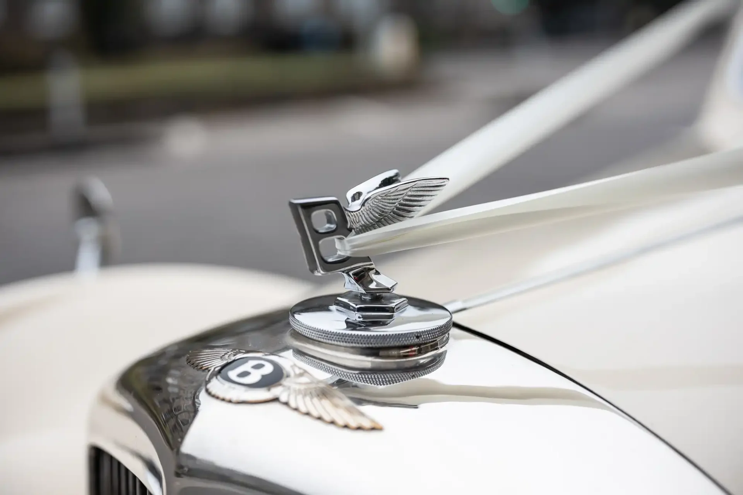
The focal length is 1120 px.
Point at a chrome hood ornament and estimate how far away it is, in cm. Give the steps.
Pixel: (369, 293)
Edge pixels: (359, 185), (374, 384)
Apparent size = √((374 - 359)² + (384 - 185)²) = 200 px
Real size ≈ 9.8 cm
Depth = focal length · real size / apparent size = 1120 · 9.8 / 200 = 54.9 cm
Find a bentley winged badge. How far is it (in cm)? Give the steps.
Pixel: (275, 384)
Edge pixels: (187, 355), (380, 426)
Apparent size = √((380 - 187)² + (426 - 355)²) = 206 px
Real size ≈ 10.0 cm
Depth = focal length · real size / apparent size = 1120 · 10.0 / 206 = 54.4 cm
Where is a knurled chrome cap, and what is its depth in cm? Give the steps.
Pixel: (366, 329)
Edge pixels: (289, 320), (451, 326)
Apparent size = √((451 - 289)² + (326 - 320)²) = 162 px
Real size ≈ 8.1 cm
Depth = focal length · real size / apparent size = 1120 · 8.1 / 162 = 56.0 cm
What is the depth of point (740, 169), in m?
0.570
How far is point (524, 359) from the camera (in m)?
0.575
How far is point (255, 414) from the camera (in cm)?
53.5
